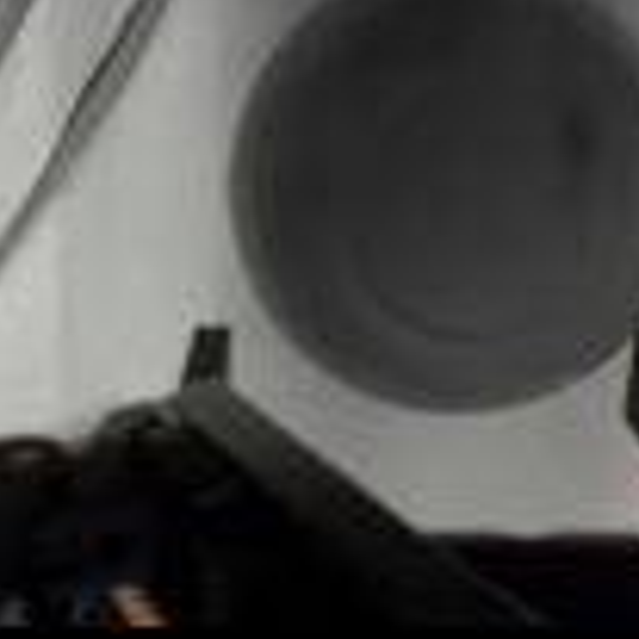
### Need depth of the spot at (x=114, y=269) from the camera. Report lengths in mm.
305 mm.

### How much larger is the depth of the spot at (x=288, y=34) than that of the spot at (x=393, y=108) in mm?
42 mm.

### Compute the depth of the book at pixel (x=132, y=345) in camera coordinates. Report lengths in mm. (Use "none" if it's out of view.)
none

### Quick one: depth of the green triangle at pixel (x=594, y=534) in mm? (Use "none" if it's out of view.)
none

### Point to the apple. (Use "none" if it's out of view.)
none

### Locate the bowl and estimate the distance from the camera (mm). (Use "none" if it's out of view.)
(x=462, y=183), 238 mm

